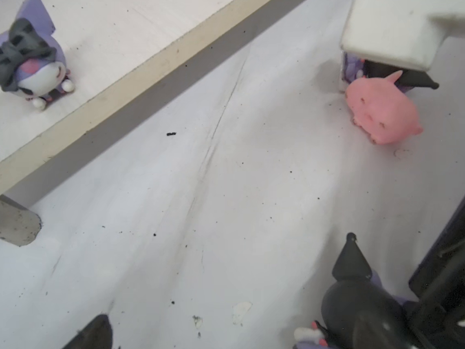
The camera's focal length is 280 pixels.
Does the left half of the photo contain more or less of the black-headed purple figurine than the right half? Format: JSON Answer: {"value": "more"}
If a laser dot intended for the black-headed purple figurine fell on the pink pig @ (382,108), would the dot be off to the left or right of where it should be? Format: JSON Answer: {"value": "right"}
To move the pink pig away from the middle of the image, do I slide it right or left? Format: JSON Answer: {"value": "right"}
